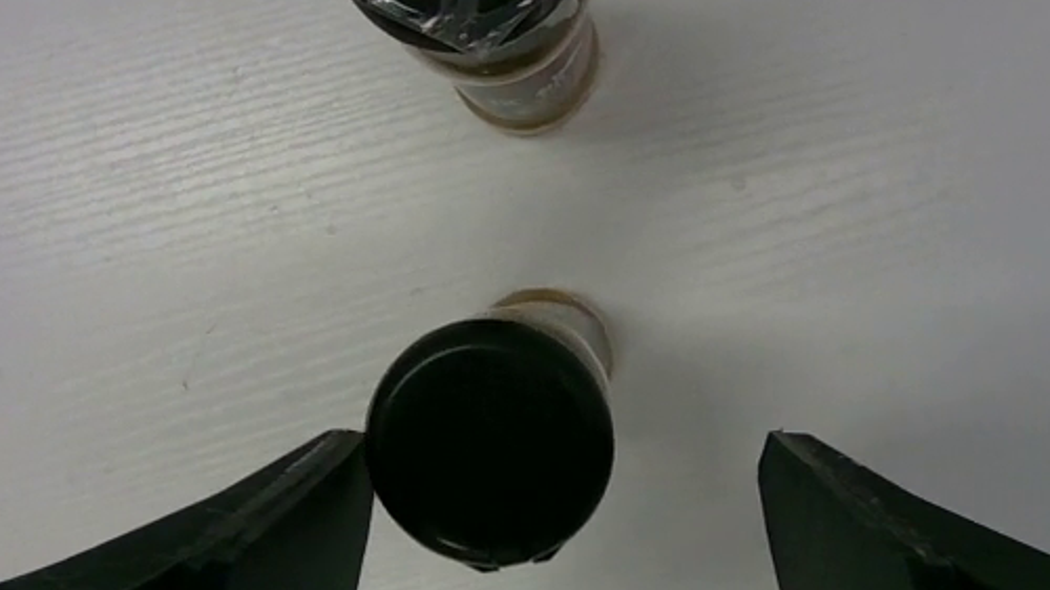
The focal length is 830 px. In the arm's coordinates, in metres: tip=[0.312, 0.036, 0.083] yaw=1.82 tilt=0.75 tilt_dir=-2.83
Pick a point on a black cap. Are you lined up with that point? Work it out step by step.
Black cap: pixel (490, 427)
Spot straight below the gripper: (564, 450)
Offset right in the image: about -0.009 m
Offset up in the image: about 0.009 m
Image right, in the arm's axes = (cos(yaw), sin(yaw)) = (cos(1.82), sin(1.82)) = (-0.247, 0.969)
Image up, in the arm's axes = (-sin(yaw), cos(yaw)) = (-0.969, -0.247)
Move = offset right * image right + offset up * image up = -0.009 * (-0.247, 0.969) + 0.009 * (-0.969, -0.247) = (-0.006, -0.011) m
Goal = tip + move = (0.312, 0.036) + (-0.006, -0.011) = (0.306, 0.025) m
Distance to move = sqrt((-0.006)^2 + (-0.011)^2) = 0.013 m
Lined up (within 0.02 m)? 0.013 < 0.02, so yes
